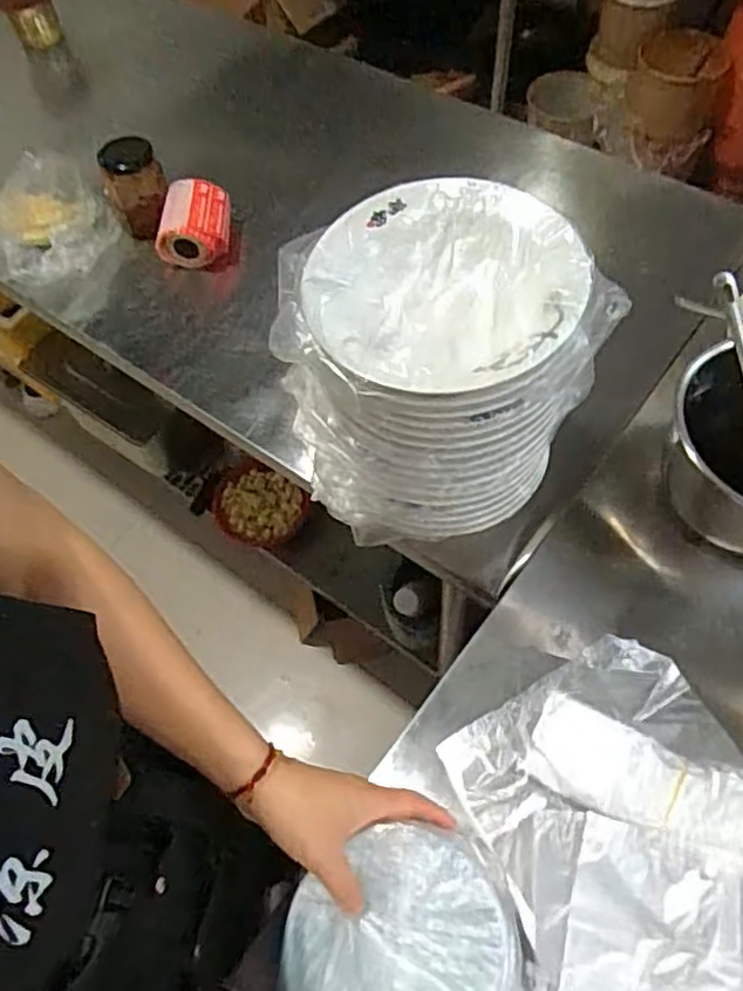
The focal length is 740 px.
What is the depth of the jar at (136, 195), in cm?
89.2
